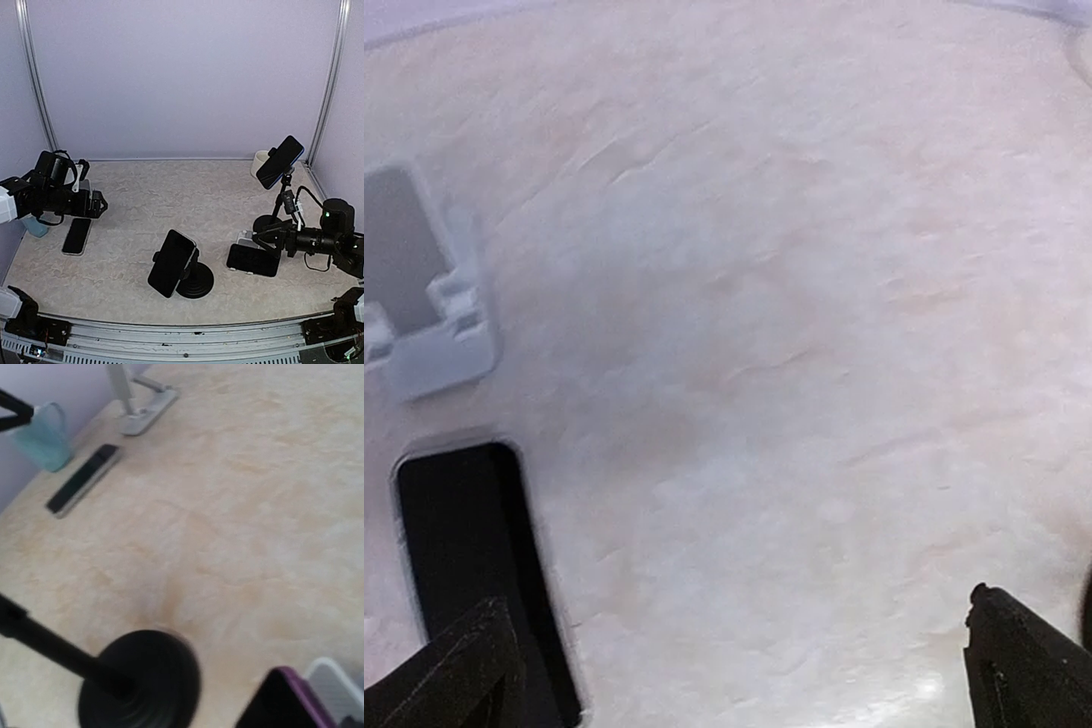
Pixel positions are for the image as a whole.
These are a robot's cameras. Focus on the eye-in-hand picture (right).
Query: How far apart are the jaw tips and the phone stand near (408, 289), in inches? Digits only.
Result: 8.3
